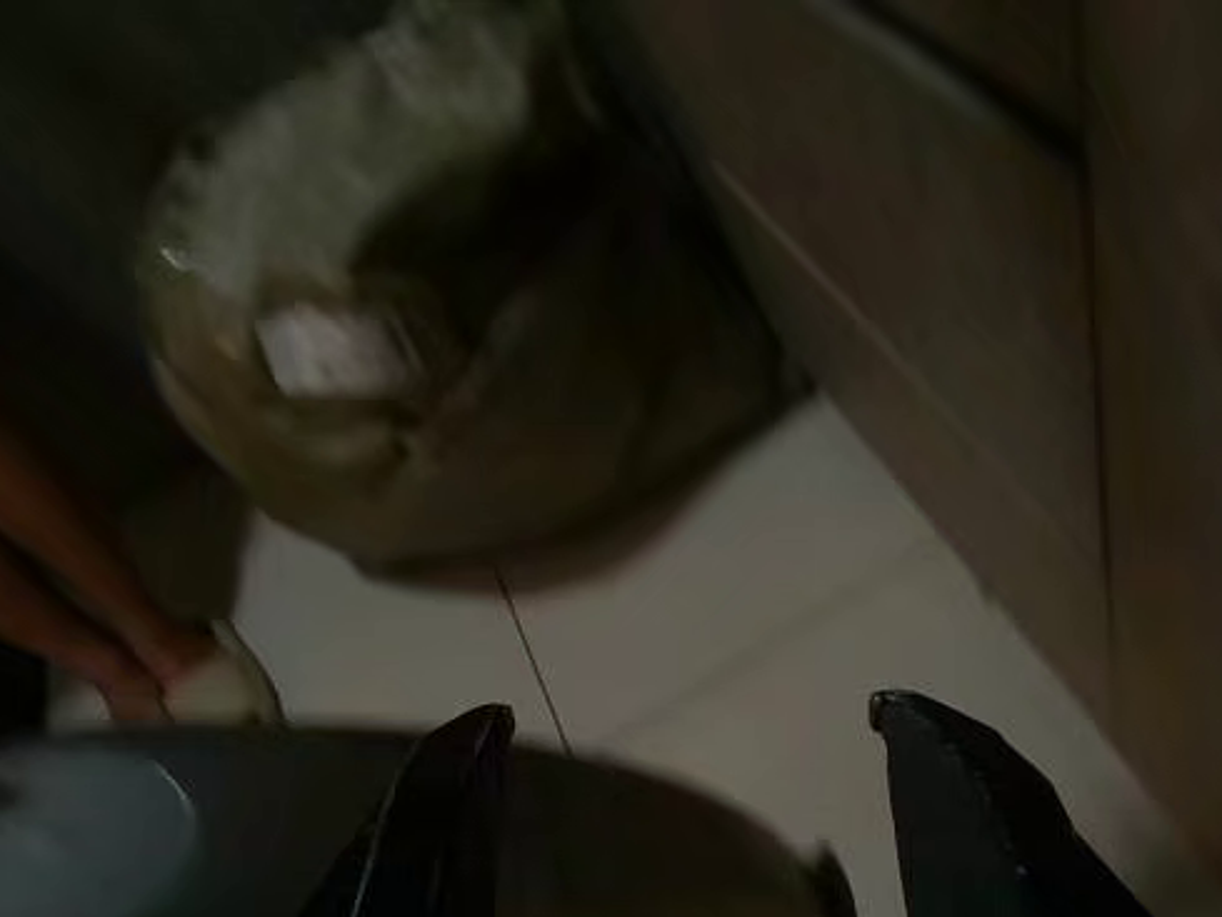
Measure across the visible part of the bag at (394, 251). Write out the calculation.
Real size ≈ 45.9 cm
Endpoints: (284, 88), (580, 524)
Size in pixels = sqrt((580 - 284)^2 + (524 - 88)^2) = 527 px
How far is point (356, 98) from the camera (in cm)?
78.8
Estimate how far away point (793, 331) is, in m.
0.894
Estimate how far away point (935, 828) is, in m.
0.095
